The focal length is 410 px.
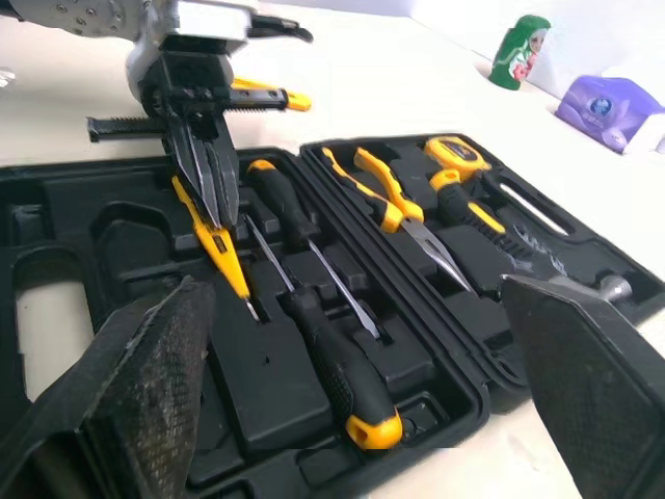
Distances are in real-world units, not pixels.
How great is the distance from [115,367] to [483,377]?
0.580ft

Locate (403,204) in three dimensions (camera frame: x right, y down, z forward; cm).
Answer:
(5.0, -3.3, 28.8)

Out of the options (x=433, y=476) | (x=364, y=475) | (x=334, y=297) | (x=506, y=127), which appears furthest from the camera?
(x=506, y=127)

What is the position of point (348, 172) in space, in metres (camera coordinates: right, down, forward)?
(0.013, -0.064, 0.332)

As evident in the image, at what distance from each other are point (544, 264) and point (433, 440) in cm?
16.4

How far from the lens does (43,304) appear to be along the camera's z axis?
7.87 inches

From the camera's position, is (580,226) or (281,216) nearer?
(281,216)

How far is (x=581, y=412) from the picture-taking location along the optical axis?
0.069 metres

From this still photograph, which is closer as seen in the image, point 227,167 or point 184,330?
point 184,330

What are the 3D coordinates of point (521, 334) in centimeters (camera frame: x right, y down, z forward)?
(4.2, 1.8, 9.1)

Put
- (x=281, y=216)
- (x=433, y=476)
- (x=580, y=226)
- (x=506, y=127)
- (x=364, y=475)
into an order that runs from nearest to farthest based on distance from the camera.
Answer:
(x=364, y=475) → (x=433, y=476) → (x=281, y=216) → (x=580, y=226) → (x=506, y=127)

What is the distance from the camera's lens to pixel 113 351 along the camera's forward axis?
0.202 ft

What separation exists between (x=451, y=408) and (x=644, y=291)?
191mm

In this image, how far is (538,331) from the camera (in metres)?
0.082

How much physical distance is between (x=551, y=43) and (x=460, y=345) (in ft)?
2.285

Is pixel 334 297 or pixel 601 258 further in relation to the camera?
pixel 601 258

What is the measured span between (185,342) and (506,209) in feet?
0.962

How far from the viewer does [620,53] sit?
24.09 inches

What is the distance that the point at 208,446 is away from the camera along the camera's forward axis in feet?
0.525

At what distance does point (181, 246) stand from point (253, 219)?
1.95 inches

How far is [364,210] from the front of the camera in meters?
0.269

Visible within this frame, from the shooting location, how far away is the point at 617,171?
50.6 centimetres

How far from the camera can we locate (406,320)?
0.216 metres
